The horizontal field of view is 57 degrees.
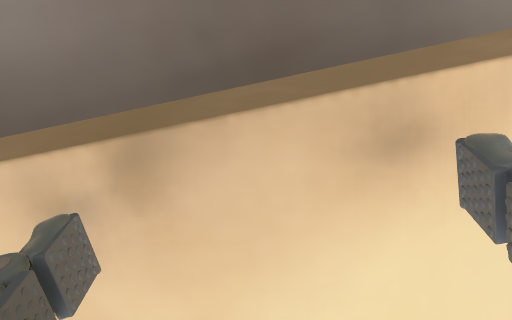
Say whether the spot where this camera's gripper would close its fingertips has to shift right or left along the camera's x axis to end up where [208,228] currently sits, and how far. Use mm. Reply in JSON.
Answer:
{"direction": "left", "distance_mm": 21}

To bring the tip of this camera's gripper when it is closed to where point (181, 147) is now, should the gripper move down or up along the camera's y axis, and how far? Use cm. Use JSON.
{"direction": "up", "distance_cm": 1.9}

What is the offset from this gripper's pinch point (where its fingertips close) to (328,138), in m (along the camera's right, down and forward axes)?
(0.022, -0.022, 0.019)

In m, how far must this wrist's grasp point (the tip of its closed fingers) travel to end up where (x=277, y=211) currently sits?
0.031

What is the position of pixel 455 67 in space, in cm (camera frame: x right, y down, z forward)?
(6.6, -3.1, 15.8)

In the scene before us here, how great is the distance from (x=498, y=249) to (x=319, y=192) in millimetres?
74

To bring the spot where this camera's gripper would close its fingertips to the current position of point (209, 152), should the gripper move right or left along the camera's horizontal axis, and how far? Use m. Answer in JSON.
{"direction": "left", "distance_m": 0.020}

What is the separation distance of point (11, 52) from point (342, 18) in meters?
0.622

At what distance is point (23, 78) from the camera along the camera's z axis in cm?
91.8

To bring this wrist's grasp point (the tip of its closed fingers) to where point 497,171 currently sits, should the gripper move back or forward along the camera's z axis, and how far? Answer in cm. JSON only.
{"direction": "back", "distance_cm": 3.2}

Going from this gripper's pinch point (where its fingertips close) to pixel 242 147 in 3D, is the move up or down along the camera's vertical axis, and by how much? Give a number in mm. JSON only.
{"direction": "up", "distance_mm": 19}

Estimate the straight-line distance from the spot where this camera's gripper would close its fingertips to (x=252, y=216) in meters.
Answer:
0.032

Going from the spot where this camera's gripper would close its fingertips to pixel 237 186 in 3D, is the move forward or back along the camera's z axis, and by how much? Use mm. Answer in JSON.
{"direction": "forward", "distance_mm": 27}

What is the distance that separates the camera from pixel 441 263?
7.34 inches

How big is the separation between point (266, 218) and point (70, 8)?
822mm

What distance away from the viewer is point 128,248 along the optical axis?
187mm

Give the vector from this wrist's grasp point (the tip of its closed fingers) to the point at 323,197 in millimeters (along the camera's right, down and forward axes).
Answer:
(22, -1, 28)

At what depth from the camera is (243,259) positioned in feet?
0.616

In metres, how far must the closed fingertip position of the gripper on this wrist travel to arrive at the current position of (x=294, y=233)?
0.038

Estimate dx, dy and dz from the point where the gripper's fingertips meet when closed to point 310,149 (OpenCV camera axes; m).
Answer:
(0.016, -0.019, 0.020)
